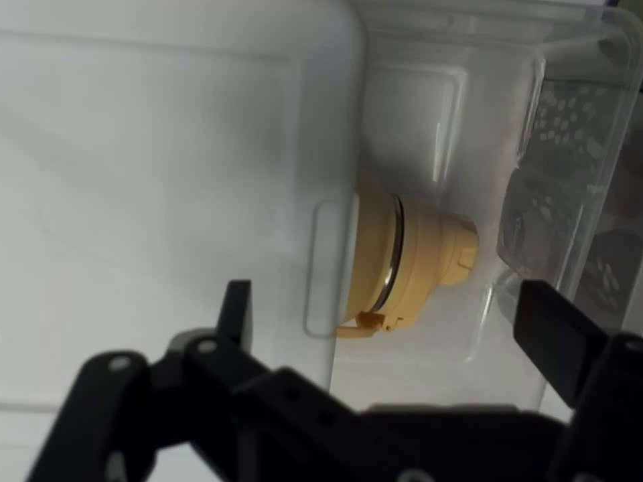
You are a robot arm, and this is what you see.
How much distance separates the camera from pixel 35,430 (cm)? Roughly 20.6 centimetres.
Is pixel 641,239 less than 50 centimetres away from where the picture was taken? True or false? True.
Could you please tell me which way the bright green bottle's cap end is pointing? Right, but the bottle is yellow-orange.
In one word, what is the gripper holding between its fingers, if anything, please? Nothing
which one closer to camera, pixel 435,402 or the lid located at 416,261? The lid located at 416,261.
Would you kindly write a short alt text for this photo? A robot gripper hovers over a clear plastic bin with a yellow-orange bottle partly hidden beneath a white cover.
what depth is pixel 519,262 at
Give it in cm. Roughly 30.5 centimetres.
